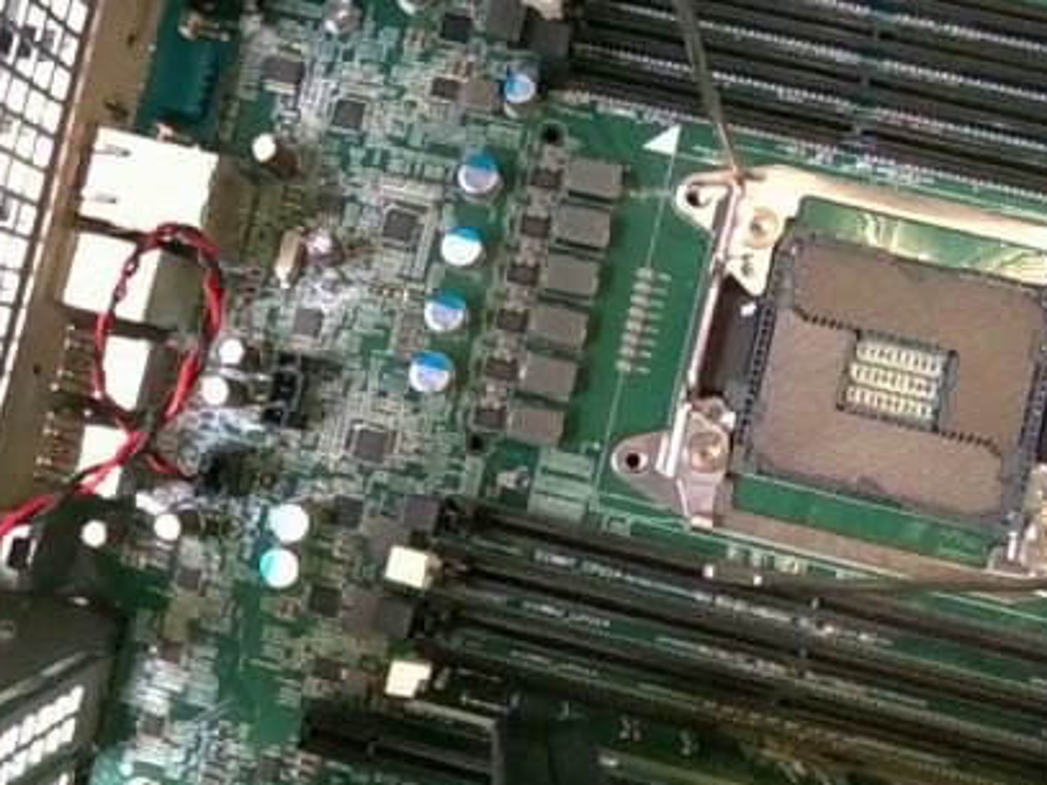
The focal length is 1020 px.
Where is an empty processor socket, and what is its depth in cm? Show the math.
Position in the image: (904, 379)
Endpoints: (755, 348), (1041, 414)
Size in pixels = √((1041 - 755)² + (414 - 348)²) = 294 px
Actual size ≈ 5.8 cm
Distance from the camera = focal length × actual size / size in pixels = 1020 × 5.8 / 294 = 20.1 cm
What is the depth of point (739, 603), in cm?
20.5
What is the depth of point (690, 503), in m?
0.205
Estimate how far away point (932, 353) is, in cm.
20.5
